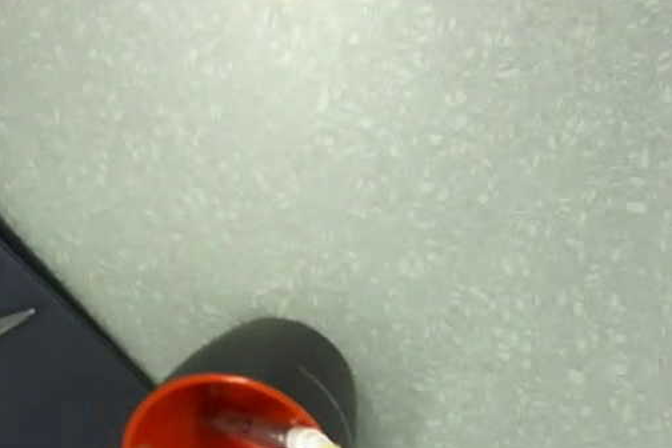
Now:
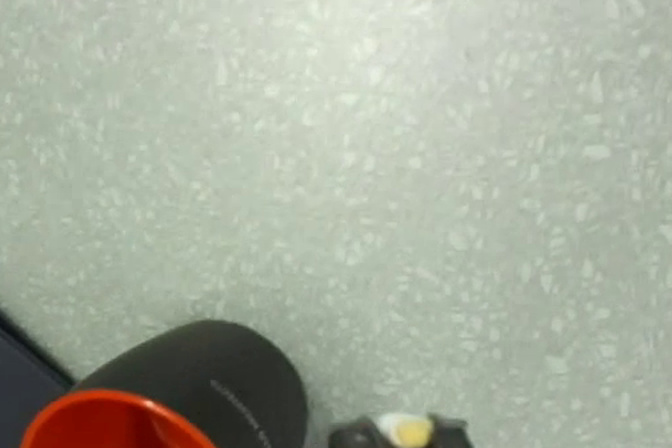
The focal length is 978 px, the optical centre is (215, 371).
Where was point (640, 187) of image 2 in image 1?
[667, 239]
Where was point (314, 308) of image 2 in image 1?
[370, 312]
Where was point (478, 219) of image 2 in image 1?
[529, 251]
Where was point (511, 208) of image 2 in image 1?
[558, 245]
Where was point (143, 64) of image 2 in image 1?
[250, 84]
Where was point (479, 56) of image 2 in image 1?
[553, 118]
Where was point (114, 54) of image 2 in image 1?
[223, 71]
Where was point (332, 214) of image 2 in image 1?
[402, 233]
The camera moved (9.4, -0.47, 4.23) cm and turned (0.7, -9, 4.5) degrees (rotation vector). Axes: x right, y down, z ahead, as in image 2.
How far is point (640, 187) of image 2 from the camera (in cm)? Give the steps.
In image 1: (667, 239)
Lens distortion: small
Corrected for the turn = (667, 239) rotated by (-0.7, 9, -4.5) degrees = (856, 195)
Shift in x = 856 − 640 = 216 px
Pixels from centre = 856 − 215 = 641 px
Depth = (focal length × move right − pixels from centre × move ahead) / shift = (978 × 9.4 − 641 × 4.23) / 216 = (9193.2 − 2711.43) / 216 = 6481.77 / 216 = 30.0 cm
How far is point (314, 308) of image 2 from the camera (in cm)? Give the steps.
In image 1: (370, 312)
Lens distortion: small
Corrected for the turn = (370, 312) rotated by (-0.7, 9, -4.5) degrees = (528, 303)
Shift in x = 528 − 314 = 214 px
Pixels from centre = 528 − 215 = 313 px
Depth = (focal length × move right − pixels from centre × move ahead) / shift = (978 × 9.4 − 313 × 4.23) / 214 = (9193.2 − 1323.99) / 214 = 7869.21 / 214 = 36.8 cm
